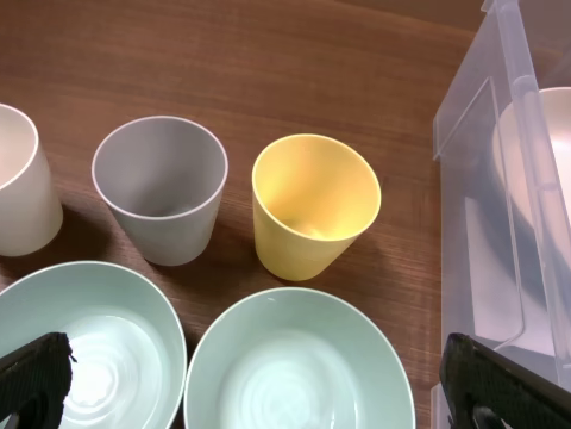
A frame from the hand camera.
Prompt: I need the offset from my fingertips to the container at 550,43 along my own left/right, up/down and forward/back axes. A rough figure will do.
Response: 25 cm right, 6 cm up, 28 cm forward.

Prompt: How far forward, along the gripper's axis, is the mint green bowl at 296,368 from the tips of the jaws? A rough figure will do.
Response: Approx. 11 cm.

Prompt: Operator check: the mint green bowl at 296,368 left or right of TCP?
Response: Right.

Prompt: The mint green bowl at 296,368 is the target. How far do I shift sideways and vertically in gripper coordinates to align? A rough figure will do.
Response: 2 cm right, 13 cm down.

